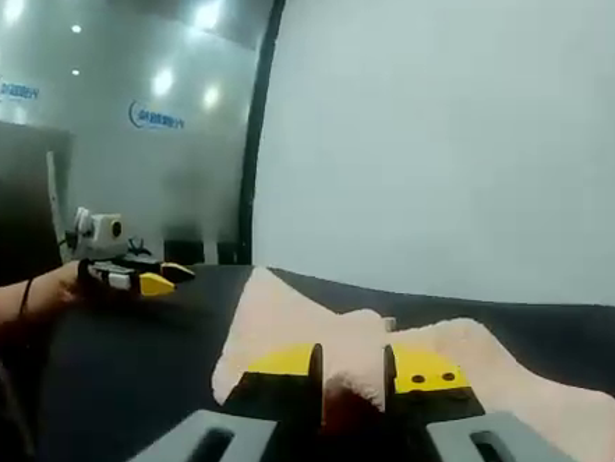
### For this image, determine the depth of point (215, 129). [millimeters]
Approx. 1137 mm.

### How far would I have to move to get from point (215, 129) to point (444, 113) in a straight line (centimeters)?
Approx. 89.5 cm.

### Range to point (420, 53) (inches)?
Approx. 26.2 in.

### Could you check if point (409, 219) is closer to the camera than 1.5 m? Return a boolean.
True

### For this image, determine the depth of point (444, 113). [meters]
Approx. 0.622 m.

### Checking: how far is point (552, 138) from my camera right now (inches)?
Approx. 16.3 in.

